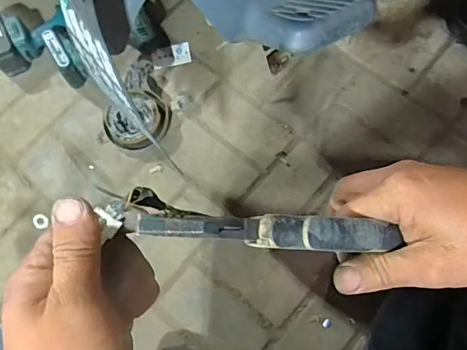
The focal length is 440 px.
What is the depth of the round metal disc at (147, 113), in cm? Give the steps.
Edge pixels: (102, 120), (171, 120)
True span: about 13.2 cm
Span in the image = 171 - 102 = 69 px
Distance from the camera = focal length * true span / span in the image = 440 * 13.2 / 69 = 84.2 cm
